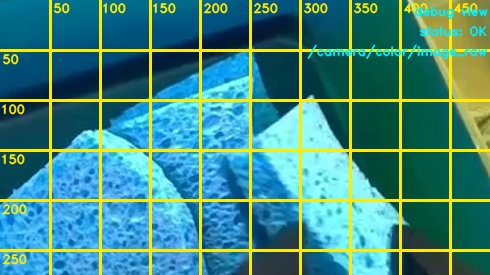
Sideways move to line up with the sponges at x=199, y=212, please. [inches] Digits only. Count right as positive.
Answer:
-1.8
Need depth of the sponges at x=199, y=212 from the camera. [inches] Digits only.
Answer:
5.8
